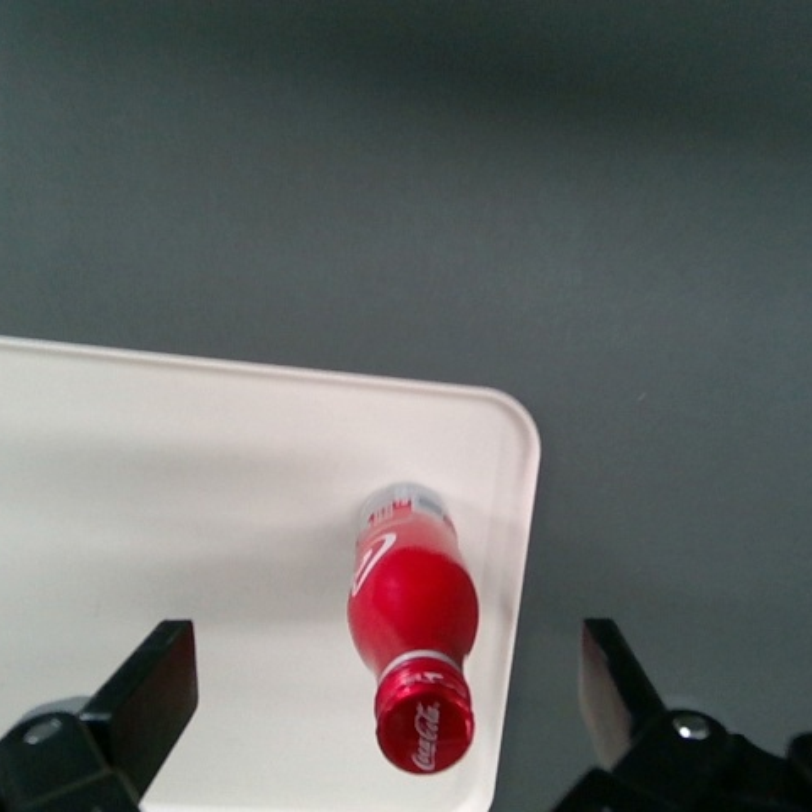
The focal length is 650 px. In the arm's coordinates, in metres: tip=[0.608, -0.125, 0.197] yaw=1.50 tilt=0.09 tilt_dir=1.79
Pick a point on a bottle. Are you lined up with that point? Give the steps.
Bottle: at (415, 618)
Going straight down, the gripper lands at: (375, 470)
Error right in the image ~ 0.011 m
Error up in the image ~ -0.015 m
Image right, in the arm's axes = (cos(yaw), sin(yaw)) = (cos(1.50), sin(1.50)) = (0.071, 0.997)
Image up, in the arm's axes = (-sin(yaw), cos(yaw)) = (-0.997, 0.071)
Move = error right * image right + error up * image up = 0.011 * (0.071, 0.997) + (-0.015) * (-0.997, 0.071) = (0.016, 0.010) m
Target = tip + move = (0.608, -0.125) + (0.016, 0.010) = (0.624, -0.115) m
Length of the move = sqrt(0.016**2 + 0.010**2) = 0.019 m
Lined up (within 0.02 m)? 0.019 < 0.02, so yes
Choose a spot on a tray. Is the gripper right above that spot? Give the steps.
Tray: at (127, 508)
Going straight down, the gripper lands at: (375, 470)
Error right in the image ~ -0.129 m
Error up in the image ~ -0.014 m
Image right, in the arm's axes = (cos(yaw), sin(yaw)) = (cos(1.50), sin(1.50)) = (0.071, 0.997)
Image up, in the arm's axes = (-sin(yaw), cos(yaw)) = (-0.997, 0.071)
Move = error right * image right + error up * image up = -0.129 * (0.071, 0.997) + (-0.014) * (-0.997, 0.071) = (0.005, -0.130) m
Target = tip + move = (0.608, -0.125) + (0.005, -0.130) = (0.613, -0.255) m
Length of the move = sqrt(0.005**2 + (-0.130)**2) = 0.130 m
Lined up (within 0.02 m)? 0.130 >= 0.02, so no
